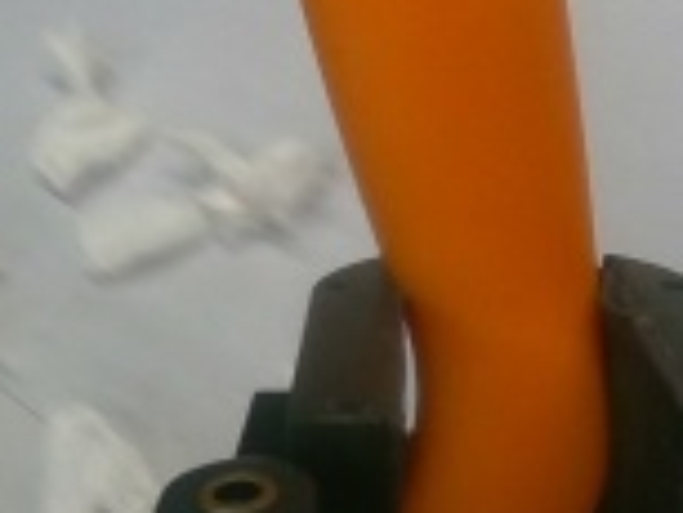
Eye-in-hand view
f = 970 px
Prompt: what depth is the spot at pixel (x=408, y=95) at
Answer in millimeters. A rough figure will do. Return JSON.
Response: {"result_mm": 85}

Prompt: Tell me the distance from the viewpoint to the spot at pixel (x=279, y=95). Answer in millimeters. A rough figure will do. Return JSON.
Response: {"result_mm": 334}

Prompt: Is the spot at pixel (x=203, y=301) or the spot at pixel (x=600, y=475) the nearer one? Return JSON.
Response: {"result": "spot at pixel (x=600, y=475)"}

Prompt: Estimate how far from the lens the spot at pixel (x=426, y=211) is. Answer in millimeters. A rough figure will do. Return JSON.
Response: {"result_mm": 88}

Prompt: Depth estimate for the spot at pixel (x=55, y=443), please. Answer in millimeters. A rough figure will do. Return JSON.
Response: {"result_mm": 288}

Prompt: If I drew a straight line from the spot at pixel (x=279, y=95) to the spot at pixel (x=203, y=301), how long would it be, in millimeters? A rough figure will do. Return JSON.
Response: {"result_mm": 79}

